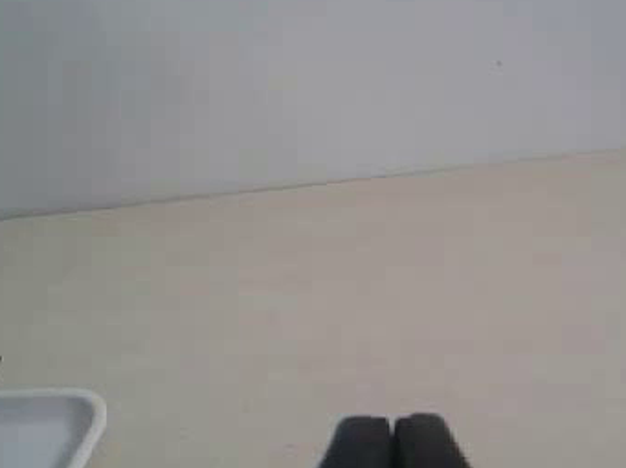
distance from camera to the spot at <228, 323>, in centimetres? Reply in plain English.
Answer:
The camera is separated from the spot at <228, 323> by 53.9 centimetres.
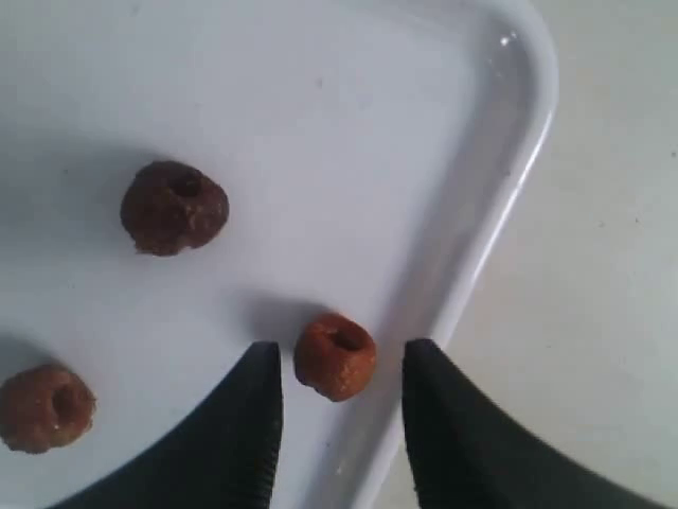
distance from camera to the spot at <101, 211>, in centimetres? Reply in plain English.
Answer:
The camera is separated from the spot at <101, 211> by 15.6 centimetres.
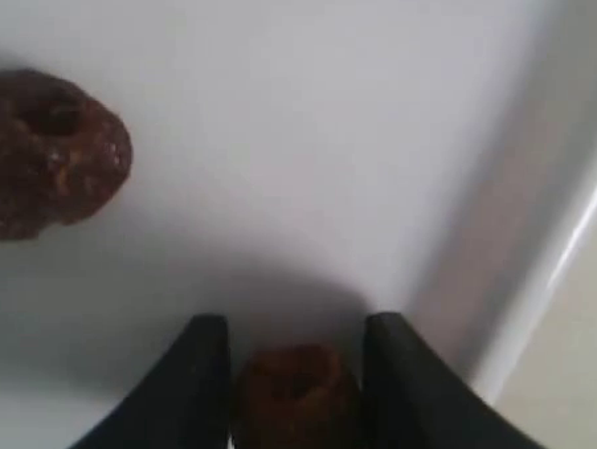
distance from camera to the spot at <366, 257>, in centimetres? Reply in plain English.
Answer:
The camera is separated from the spot at <366, 257> by 12.5 centimetres.
